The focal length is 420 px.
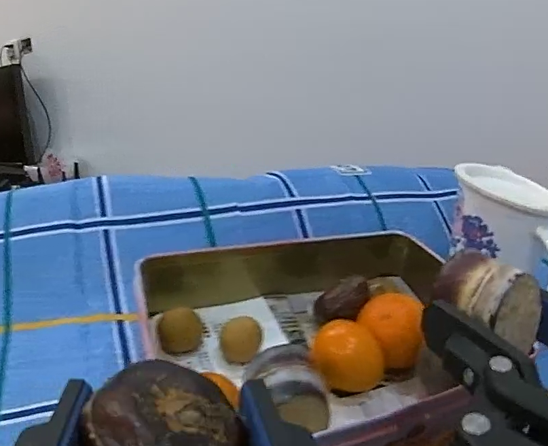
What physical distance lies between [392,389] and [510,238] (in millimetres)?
150

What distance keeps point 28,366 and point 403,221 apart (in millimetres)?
327

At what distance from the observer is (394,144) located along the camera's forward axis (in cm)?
121.7

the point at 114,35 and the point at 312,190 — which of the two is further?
the point at 114,35

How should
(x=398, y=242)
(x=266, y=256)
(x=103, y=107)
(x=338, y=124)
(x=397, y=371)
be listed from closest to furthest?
(x=397, y=371) → (x=266, y=256) → (x=398, y=242) → (x=338, y=124) → (x=103, y=107)

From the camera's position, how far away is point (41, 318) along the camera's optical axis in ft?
0.796

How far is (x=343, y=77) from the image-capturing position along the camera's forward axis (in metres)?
1.193

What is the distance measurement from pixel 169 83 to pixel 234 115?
0.860 feet

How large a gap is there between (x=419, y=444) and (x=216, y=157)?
1313mm

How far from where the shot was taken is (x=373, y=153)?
124.7 cm

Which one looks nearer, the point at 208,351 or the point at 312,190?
the point at 208,351

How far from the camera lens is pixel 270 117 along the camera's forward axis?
1.306m

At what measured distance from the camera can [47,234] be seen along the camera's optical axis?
0.281m

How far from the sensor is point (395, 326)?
8.79 inches

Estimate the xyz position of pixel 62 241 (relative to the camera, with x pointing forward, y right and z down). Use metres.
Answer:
(0.281, -0.157, 0.011)

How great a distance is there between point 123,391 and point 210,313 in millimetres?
180

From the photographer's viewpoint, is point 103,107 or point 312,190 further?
point 103,107

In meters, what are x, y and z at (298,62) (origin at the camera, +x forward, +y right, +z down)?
(1.217, 0.096, -0.491)

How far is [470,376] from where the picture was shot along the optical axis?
0.359 ft

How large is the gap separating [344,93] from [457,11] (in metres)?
0.449

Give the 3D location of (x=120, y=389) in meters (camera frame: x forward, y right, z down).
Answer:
(0.091, -0.037, 0.041)

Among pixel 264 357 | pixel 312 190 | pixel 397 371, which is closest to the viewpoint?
pixel 264 357

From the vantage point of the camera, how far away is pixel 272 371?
175 millimetres
